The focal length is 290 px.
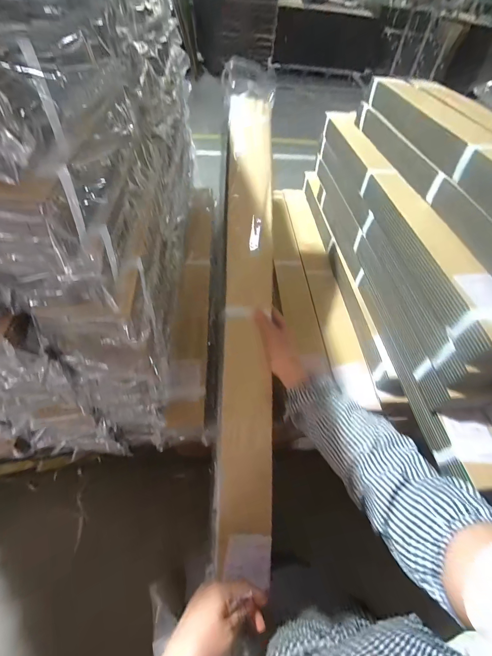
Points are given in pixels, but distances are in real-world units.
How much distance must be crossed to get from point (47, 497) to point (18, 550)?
223 mm

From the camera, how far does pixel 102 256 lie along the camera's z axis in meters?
0.279

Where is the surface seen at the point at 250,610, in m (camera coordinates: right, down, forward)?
(0.006, 0.376, 0.383)

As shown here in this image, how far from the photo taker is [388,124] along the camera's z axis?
743mm

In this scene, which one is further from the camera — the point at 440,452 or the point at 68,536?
the point at 68,536

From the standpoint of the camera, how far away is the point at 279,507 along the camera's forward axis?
0.856 meters

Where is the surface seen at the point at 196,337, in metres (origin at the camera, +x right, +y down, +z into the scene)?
(-0.128, 0.026, 0.748)

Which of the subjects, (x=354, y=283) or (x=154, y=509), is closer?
(x=354, y=283)

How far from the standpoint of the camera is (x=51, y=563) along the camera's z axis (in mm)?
1253

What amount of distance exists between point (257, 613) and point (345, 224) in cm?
87.8

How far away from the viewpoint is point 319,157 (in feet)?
3.500

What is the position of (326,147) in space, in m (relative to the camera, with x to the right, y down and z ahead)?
(0.282, -0.632, 1.006)

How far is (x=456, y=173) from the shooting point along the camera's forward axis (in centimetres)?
55.1

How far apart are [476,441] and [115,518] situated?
1465mm

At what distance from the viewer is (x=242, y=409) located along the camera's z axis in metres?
0.512

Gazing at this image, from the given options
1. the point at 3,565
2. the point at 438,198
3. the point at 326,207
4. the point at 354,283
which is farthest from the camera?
the point at 3,565

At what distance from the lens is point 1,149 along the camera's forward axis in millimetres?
177

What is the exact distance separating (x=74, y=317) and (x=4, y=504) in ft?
4.686

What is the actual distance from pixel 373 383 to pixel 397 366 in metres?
0.087

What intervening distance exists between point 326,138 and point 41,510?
6.193 ft

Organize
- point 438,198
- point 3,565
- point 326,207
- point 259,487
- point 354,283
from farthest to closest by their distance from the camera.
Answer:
point 3,565 > point 326,207 > point 354,283 > point 438,198 > point 259,487

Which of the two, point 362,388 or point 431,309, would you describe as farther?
point 362,388

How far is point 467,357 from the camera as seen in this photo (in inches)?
17.31
